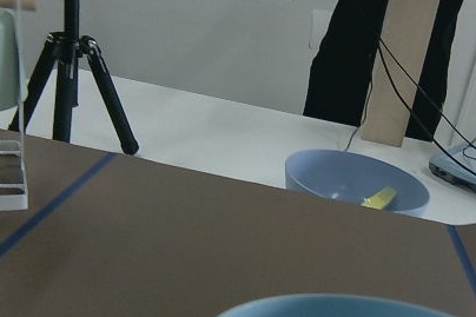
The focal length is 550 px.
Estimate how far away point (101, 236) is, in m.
0.47
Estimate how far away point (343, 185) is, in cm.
80.0
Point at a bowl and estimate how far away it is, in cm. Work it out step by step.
Position in the image: (330, 173)
Edge pixels: (285, 163), (428, 194)
Apparent span = √((428 − 285)² + (194 − 163)²) = 146 px
Physical span ≈ 19.5 cm
Depth = focal length × physical span ÷ apparent span = 550 × 19.5 ÷ 146 = 73.5 cm
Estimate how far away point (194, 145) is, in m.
0.99
